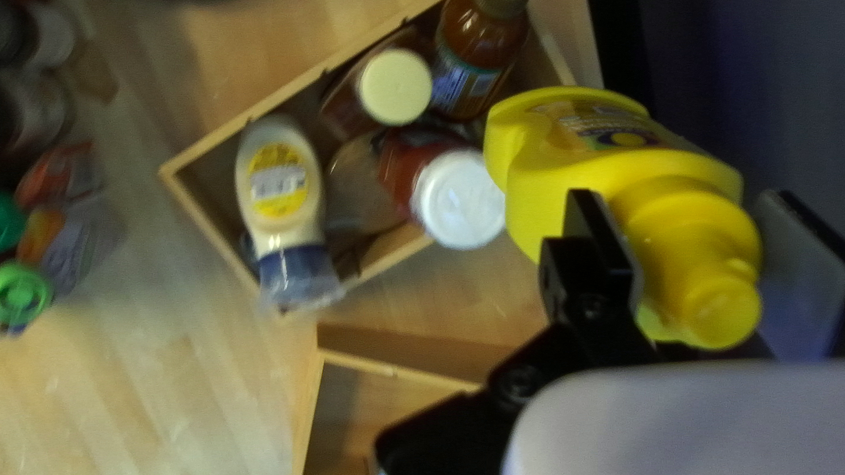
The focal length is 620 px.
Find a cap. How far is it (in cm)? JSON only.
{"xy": [457, 204], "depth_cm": 32.7}
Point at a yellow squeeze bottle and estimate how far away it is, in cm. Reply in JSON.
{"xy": [574, 138], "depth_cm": 19.1}
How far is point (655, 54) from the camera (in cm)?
73.6
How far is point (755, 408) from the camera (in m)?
0.074
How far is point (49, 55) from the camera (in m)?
0.404
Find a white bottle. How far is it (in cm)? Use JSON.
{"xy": [277, 164], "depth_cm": 44.9}
